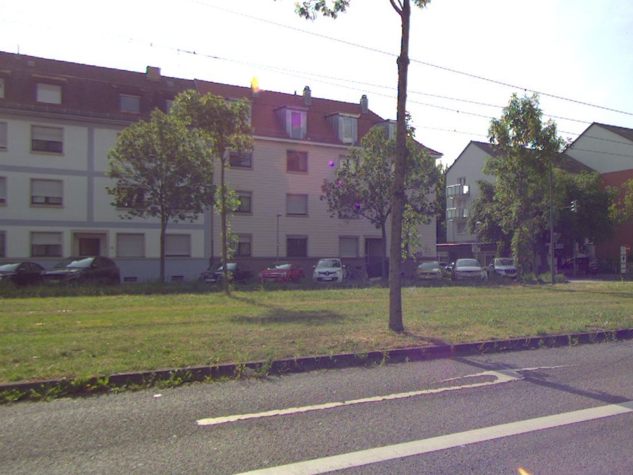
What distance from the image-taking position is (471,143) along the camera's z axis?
6560cm

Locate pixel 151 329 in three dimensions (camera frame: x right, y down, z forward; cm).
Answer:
(-264, 144, 969)

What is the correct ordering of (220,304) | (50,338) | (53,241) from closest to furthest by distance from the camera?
(50,338), (220,304), (53,241)

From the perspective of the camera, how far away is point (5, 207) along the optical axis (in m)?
35.7

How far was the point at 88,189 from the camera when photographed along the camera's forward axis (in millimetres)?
37425

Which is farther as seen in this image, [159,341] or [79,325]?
[79,325]

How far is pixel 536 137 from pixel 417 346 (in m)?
19.6

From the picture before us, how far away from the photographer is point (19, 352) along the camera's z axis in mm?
7589

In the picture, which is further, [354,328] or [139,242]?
[139,242]

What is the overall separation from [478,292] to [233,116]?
32.1ft

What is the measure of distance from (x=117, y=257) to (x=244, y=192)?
9320 millimetres

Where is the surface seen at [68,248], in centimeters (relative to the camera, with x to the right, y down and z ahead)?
(-1479, 66, 3685)

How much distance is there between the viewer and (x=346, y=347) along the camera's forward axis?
7665mm

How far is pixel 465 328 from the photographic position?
9.11 m

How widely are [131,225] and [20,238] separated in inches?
237

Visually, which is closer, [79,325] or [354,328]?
[354,328]

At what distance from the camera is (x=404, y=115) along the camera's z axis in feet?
31.9

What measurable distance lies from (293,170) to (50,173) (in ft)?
50.5

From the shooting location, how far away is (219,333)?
344 inches

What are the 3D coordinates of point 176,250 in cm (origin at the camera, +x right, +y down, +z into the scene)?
(-912, 89, 3950)

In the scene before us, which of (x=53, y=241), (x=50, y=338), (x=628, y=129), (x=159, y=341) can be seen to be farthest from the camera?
(x=628, y=129)

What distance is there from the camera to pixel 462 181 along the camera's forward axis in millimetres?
66387

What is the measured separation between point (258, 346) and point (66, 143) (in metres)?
33.4
